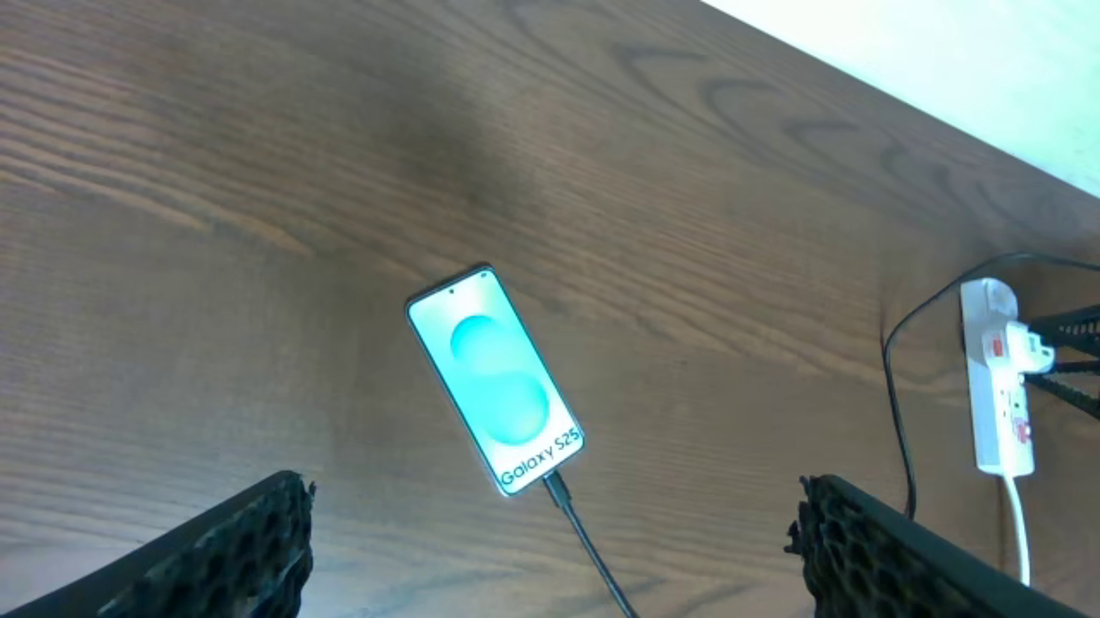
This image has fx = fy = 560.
What's the overall length of the phone? Give it in m. Round it.
0.15m.
The phone — how wide is it in reality? Give it in m. Round it.
0.07m wide.
Range to the phone? Give it in m. Round it.
I'd estimate 0.38m.
